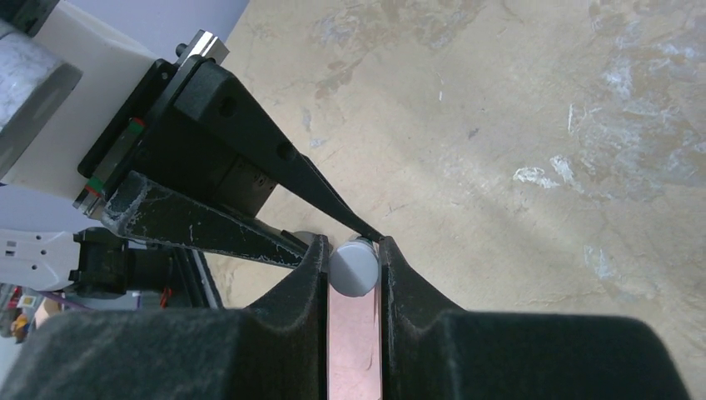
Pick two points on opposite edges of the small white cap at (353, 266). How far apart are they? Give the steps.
Real size ≈ 2.2 cm
Opposite edges: (351, 241), (357, 296)
Size in pixels = √((357 − 351)² + (296 − 241)²) = 55 px
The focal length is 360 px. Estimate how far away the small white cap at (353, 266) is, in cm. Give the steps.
Depth = focal length × real size / size in pixels = 360 × 2.2 / 55 = 14.4 cm
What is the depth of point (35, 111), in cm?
8.6
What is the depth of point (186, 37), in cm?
61.6
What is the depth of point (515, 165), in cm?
28.9
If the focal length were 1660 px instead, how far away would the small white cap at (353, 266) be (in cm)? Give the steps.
Depth = focal length × real size / size in pixels = 1660 × 2.2 / 55 = 66.4 cm
